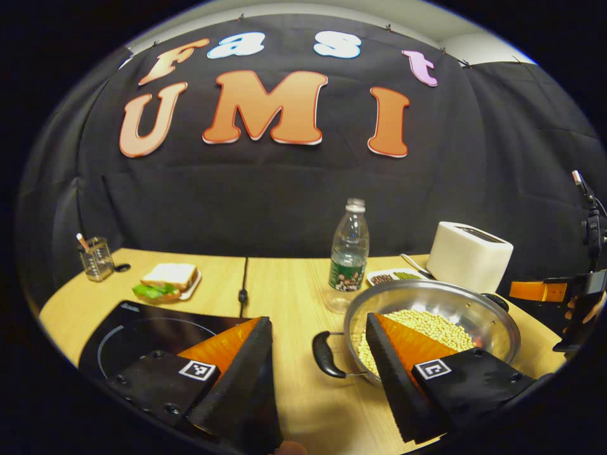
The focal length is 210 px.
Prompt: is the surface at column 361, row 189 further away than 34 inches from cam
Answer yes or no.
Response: No.

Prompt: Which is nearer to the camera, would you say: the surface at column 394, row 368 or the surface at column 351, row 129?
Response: The surface at column 394, row 368.

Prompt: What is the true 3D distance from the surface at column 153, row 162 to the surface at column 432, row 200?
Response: Approximately 36.6 inches.

